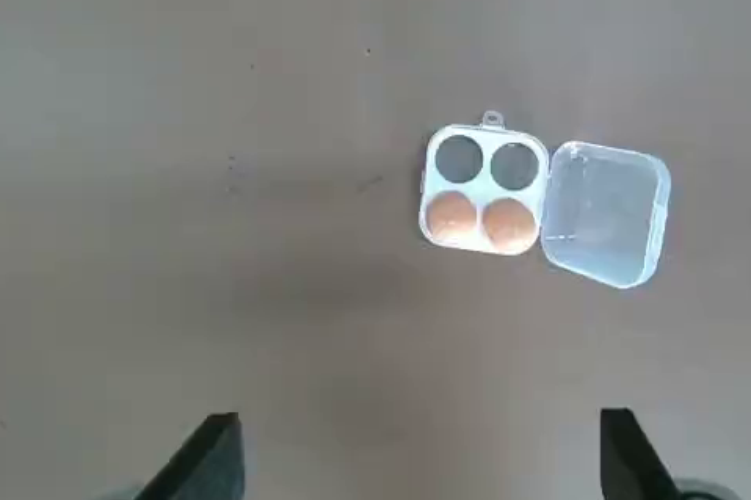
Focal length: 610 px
the carton at (485, 187) relative to gripper:
right by 28 mm, then up by 26 mm, then forward by 357 mm
